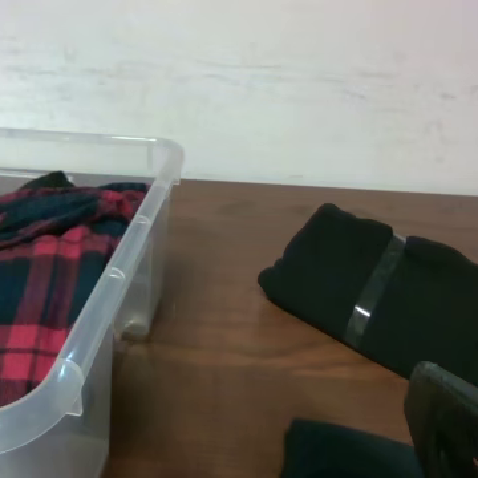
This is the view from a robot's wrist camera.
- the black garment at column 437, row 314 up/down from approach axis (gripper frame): Down by 116 millimetres
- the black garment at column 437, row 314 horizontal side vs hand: Right
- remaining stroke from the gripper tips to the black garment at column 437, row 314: 199 millimetres
